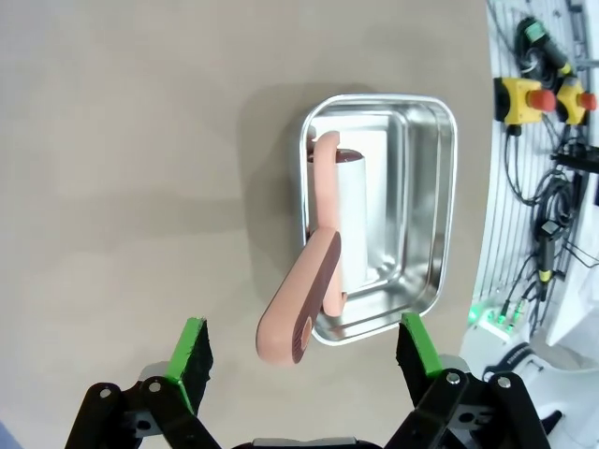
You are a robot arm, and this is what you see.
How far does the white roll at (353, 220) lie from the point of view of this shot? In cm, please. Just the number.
23.7
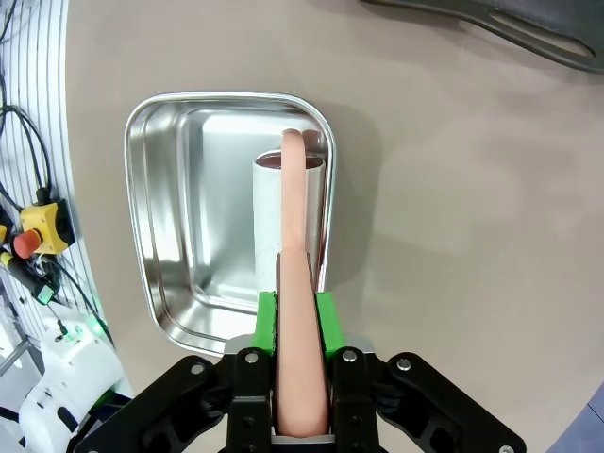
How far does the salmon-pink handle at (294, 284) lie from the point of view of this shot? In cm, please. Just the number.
15.2
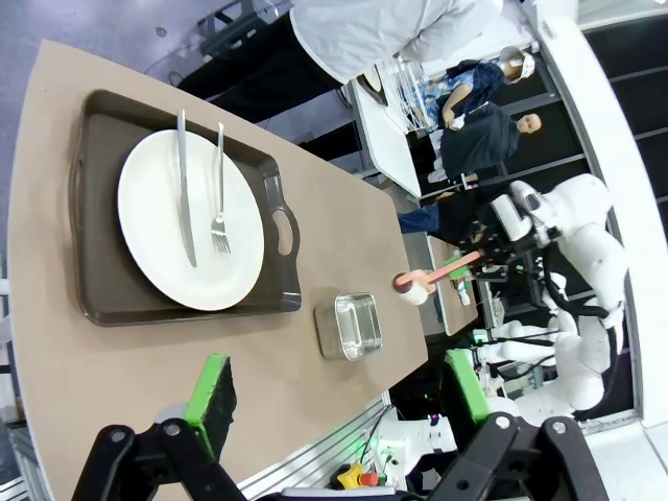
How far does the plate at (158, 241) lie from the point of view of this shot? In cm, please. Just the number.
42.8
